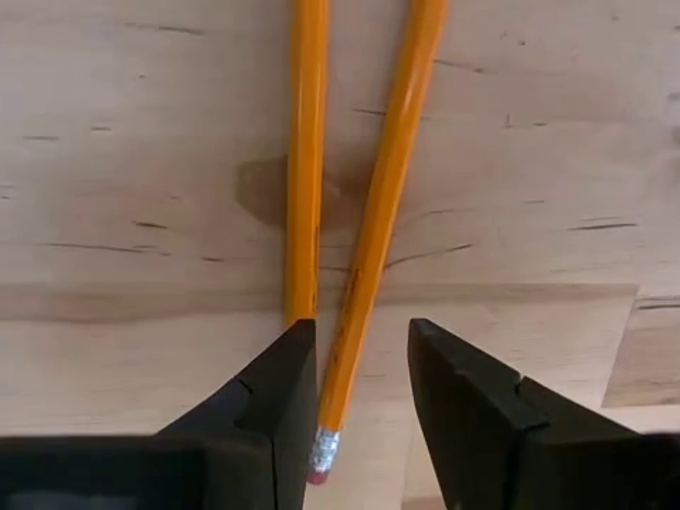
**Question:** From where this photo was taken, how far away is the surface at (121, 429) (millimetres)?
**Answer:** About 117 millimetres.

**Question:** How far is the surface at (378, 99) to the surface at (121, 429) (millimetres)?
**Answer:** approx 105 millimetres

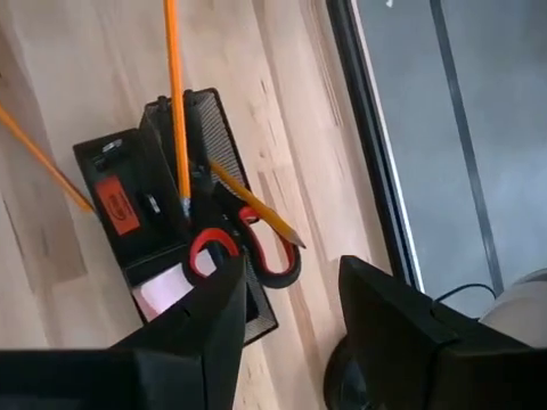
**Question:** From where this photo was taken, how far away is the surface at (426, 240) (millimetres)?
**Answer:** About 1577 millimetres.

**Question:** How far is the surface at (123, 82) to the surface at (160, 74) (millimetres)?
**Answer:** approx 34 millimetres

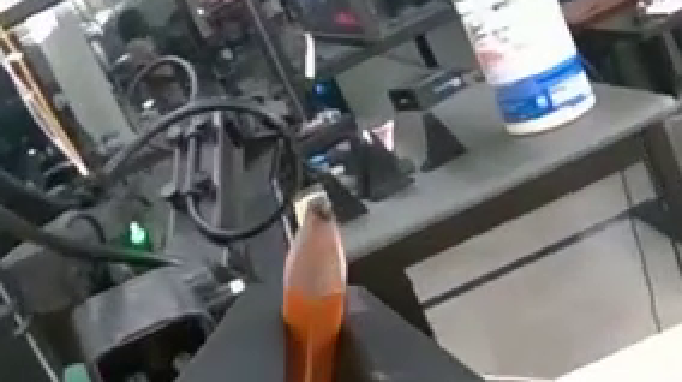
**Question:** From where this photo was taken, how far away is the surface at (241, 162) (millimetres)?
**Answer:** About 385 millimetres.

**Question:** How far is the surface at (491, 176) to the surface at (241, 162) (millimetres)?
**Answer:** approx 613 millimetres

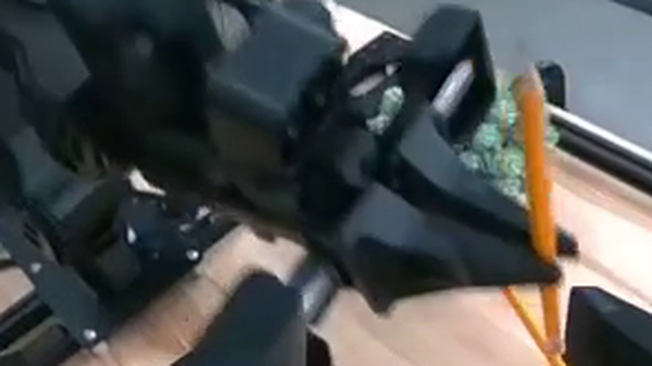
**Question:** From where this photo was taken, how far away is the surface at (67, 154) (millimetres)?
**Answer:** About 365 millimetres.

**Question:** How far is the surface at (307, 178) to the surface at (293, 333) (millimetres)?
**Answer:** approx 186 millimetres

